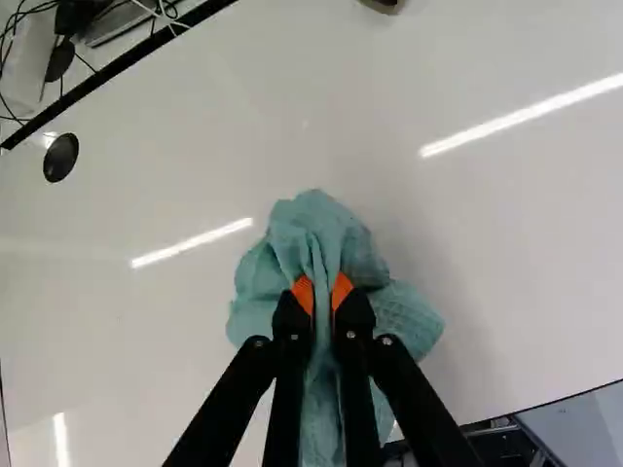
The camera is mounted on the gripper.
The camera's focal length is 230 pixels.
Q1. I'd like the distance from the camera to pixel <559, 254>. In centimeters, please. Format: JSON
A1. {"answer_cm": 20.5}

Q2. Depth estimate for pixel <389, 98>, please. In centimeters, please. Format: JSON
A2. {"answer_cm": 26.4}

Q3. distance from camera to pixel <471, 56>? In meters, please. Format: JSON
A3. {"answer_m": 0.249}

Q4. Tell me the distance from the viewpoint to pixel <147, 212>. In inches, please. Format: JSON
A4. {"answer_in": 11.9}

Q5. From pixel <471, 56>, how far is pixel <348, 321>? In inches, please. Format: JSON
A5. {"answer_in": 12.4}

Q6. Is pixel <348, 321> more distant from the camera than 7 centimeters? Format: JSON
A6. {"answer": true}

